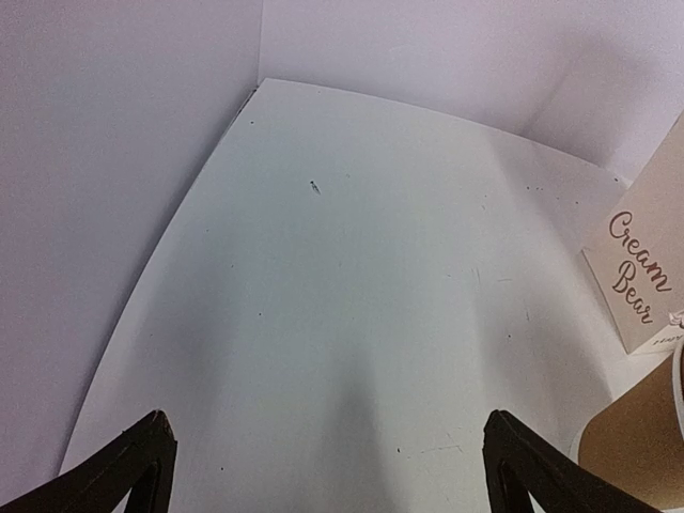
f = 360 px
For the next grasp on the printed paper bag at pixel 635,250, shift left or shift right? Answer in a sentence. Relative to the gripper, the printed paper bag at pixel 635,250 is on the right.
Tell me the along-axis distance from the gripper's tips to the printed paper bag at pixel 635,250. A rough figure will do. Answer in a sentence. Along the gripper's pointing direction, the printed paper bag at pixel 635,250 lies ahead of the fingertips by 14 cm.
